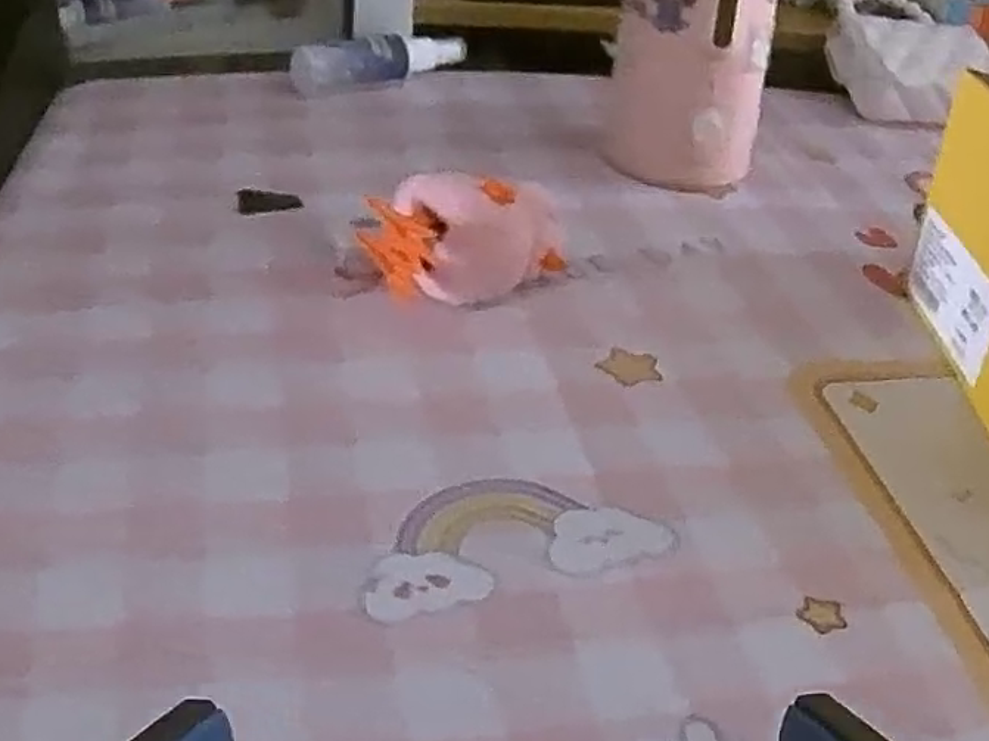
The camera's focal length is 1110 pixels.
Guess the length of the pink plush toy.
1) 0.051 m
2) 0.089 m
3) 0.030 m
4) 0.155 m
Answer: 2
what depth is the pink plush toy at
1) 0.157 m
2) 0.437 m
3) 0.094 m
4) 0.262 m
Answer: 2
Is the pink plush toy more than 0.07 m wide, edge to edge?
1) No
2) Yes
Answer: 1
